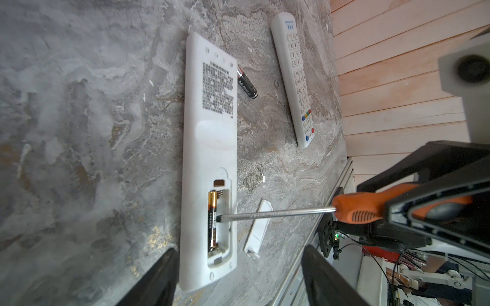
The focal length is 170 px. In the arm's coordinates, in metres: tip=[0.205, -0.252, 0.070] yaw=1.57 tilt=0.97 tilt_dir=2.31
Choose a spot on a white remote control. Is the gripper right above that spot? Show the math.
White remote control: pixel (283, 26)
Where the gripper would land: (194, 240)
Error right in the picture ≈ 0.116 m
Error up in the picture ≈ 0.228 m
Picture right, in the arm's axes = (cos(yaw), sin(yaw)) = (cos(1.57), sin(1.57)) = (0.001, 1.000)
Picture up, in the arm's axes = (-sin(yaw), cos(yaw)) = (-1.000, 0.001)
Move = error right × picture right + error up × picture up = 0.116 × (0.001, 1.000) + 0.228 × (-1.000, 0.001) = (-0.228, 0.116) m
Goal = tip + move = (0.205, -0.252) + (-0.228, 0.116) = (-0.023, -0.136) m
Length of the move = √((-0.228)² + 0.116²) = 0.256 m
Lined up (within 0.02 m)? 0.256 ≥ 0.02, so no
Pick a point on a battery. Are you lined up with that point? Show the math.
Battery: pixel (244, 82)
Where the gripper would land: (194, 240)
Error right in the picture ≈ 0.058 m
Error up in the picture ≈ 0.137 m
Picture right, in the arm's axes = (cos(yaw), sin(yaw)) = (cos(1.57), sin(1.57)) = (0.001, 1.000)
Picture up, in the arm's axes = (-sin(yaw), cos(yaw)) = (-1.000, 0.001)
Move = error right × picture right + error up × picture up = 0.058 × (0.001, 1.000) + 0.137 × (-1.000, 0.001) = (-0.137, 0.058) m
Goal = tip + move = (0.205, -0.252) + (-0.137, 0.058) = (0.068, -0.194) m
Length of the move = √((-0.137)² + 0.058²) = 0.149 m
Lined up (within 0.02 m)? 0.149 ≥ 0.02, so no
